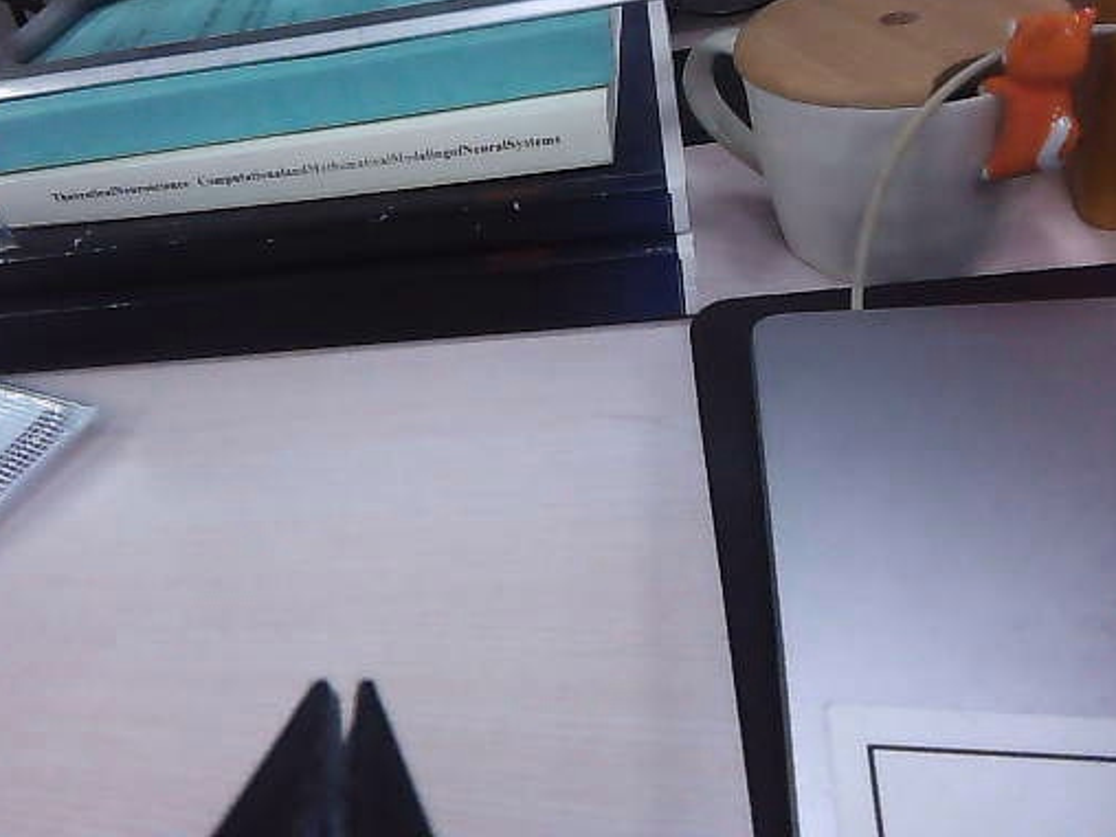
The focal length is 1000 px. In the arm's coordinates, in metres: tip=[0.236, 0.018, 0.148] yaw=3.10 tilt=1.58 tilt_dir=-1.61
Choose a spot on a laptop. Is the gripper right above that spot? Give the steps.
Laptop: pixel (939, 532)
Where the gripper would land: below the picture
Offset right in the picture ≈ 0.100 m
Offset up in the picture ≈ 0.109 m
Picture right, in the arm's axes = (cos(yaw), sin(yaw)) = (cos(3.10), sin(3.10)) = (-0.999, 0.042)
Picture up, in the arm's axes = (-sin(yaw), cos(yaw)) = (-0.042, -0.999)
Move = offset right · picture right + offset up · picture up = 0.100 · (-0.999, 0.042) + 0.109 · (-0.042, -0.999) = (-0.104, -0.105) m
Goal = tip + move = (0.236, 0.018) + (-0.104, -0.105) = (0.132, -0.087) m
Distance to move = √((-0.104)² + (-0.105)²) = 0.148 m
Lined up (within 0.02 m)? 0.148 ≥ 0.02, so no
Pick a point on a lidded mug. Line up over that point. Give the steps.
Lidded mug: pixel (873, 113)
Where the gripper would land: below the picture
Offset right in the picture ≈ 0.123 m
Offset up in the picture ≈ 0.226 m
Picture right, in the arm's axes = (cos(yaw), sin(yaw)) = (cos(3.10), sin(3.10)) = (-0.999, 0.042)
Picture up, in the arm's axes = (-sin(yaw), cos(yaw)) = (-0.042, -0.999)
Move = offset right · picture right + offset up · picture up = 0.123 · (-0.999, 0.042) + 0.226 · (-0.042, -0.999) = (-0.132, -0.221) m
Goal = tip + move = (0.236, 0.018) + (-0.132, -0.221) = (0.104, -0.203) m
Distance to move = √((-0.132)² + (-0.221)²) = 0.257 m
Lined up before moving (within 0.02 m)? 0.257 ≥ 0.02, so no
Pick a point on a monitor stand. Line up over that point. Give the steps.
Monitor stand: pixel (398, 18)
Where the gripper would land: below the picture
Offset right in the picture ≈ -0.020 m
Offset up in the picture ≈ 0.307 m
Picture right, in the arm's axes = (cos(yaw), sin(yaw)) = (cos(3.10), sin(3.10)) = (-0.999, 0.042)
Picture up, in the arm's axes = (-sin(yaw), cos(yaw)) = (-0.042, -0.999)
Move = offset right · picture right + offset up · picture up = -0.020 · (-0.999, 0.042) + 0.307 · (-0.042, -0.999) = (0.007, -0.308) m
Goal = tip + move = (0.236, 0.018) + (0.007, -0.308) = (0.243, -0.290) m
Distance to move = √(0.007² + (-0.308)²) = 0.308 m
Lined up before moving (within 0.02 m)? 0.308 ≥ 0.02, so no
